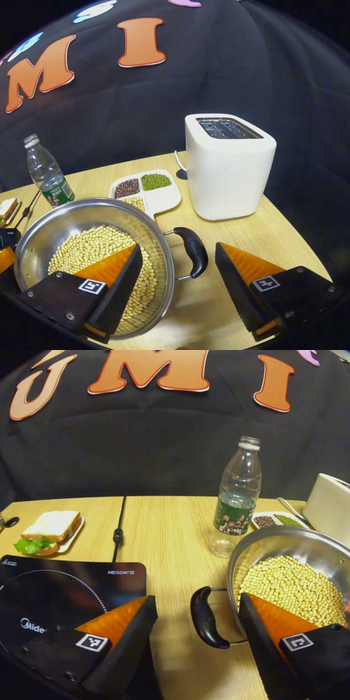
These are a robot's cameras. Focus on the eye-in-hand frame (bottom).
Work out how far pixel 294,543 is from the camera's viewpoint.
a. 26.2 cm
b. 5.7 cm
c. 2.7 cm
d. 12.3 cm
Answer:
a.
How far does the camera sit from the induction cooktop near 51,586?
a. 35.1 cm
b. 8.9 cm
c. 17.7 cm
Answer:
c.
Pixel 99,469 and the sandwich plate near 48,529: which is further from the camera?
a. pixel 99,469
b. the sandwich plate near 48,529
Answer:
a.
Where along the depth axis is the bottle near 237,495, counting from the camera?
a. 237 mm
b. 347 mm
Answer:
a.
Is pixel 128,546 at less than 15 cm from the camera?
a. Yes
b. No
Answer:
b.
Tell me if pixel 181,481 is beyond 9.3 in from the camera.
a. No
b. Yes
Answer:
b.
